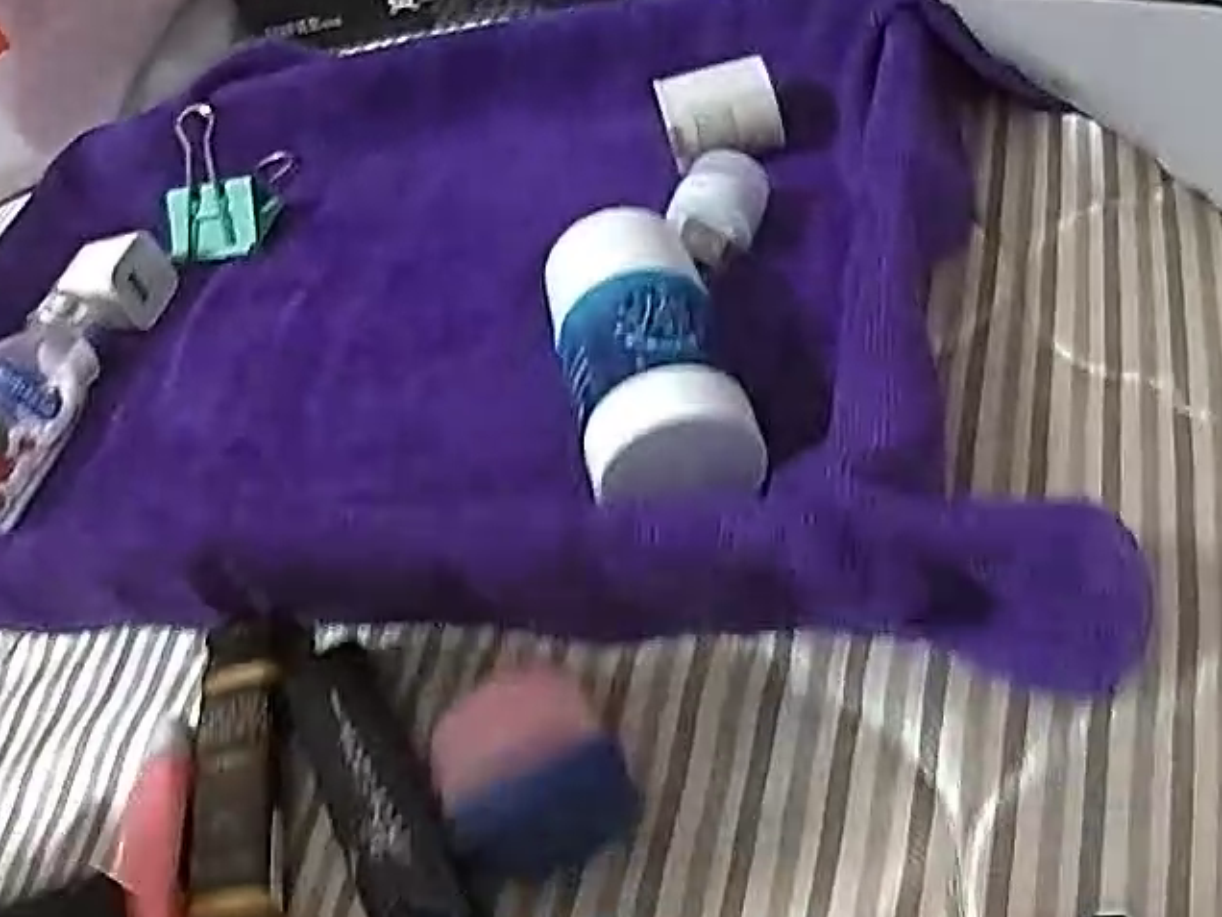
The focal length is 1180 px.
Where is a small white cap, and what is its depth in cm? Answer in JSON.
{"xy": [669, 433], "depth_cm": 22.7}
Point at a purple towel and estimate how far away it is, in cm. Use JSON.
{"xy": [339, 433], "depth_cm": 29.5}
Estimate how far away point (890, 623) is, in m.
0.220
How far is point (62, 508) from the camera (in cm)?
30.9
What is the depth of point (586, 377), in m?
0.242
